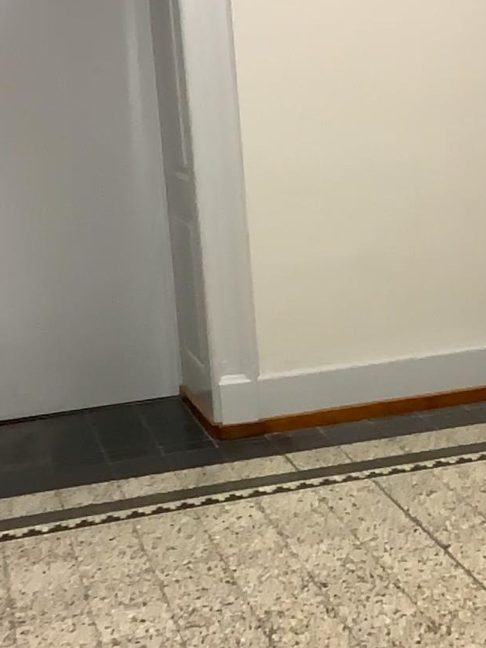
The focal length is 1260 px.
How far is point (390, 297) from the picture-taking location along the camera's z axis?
4.86 meters

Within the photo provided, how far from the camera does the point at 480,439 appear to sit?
454 cm

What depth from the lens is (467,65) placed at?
475cm

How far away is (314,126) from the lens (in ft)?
15.3

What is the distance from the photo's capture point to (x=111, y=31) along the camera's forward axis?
499 cm

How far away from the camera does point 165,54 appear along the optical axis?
491 cm

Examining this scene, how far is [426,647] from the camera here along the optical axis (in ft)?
9.98

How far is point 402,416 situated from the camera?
16.1 feet

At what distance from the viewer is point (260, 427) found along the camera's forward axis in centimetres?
477
